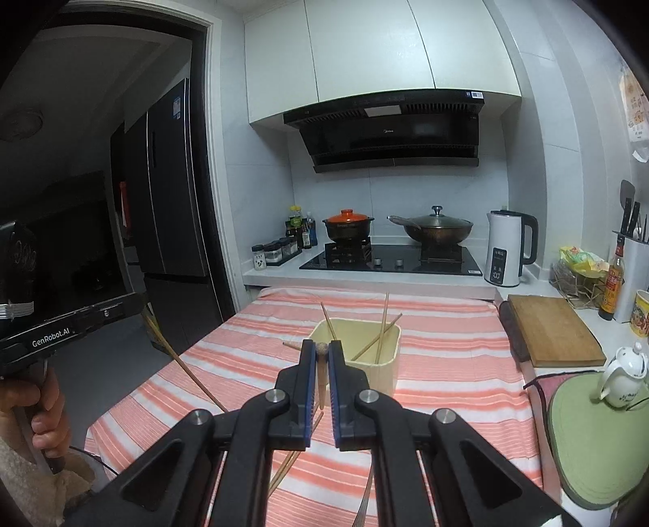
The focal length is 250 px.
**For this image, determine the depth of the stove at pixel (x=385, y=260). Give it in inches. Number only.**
42.0

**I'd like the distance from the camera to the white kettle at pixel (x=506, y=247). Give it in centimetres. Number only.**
63.0

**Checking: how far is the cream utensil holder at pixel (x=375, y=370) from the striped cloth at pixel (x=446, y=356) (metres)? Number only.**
0.259

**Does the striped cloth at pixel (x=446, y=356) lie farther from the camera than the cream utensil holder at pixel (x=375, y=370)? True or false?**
True.

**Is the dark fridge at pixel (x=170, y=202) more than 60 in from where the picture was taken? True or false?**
False.

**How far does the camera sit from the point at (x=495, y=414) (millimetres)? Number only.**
318

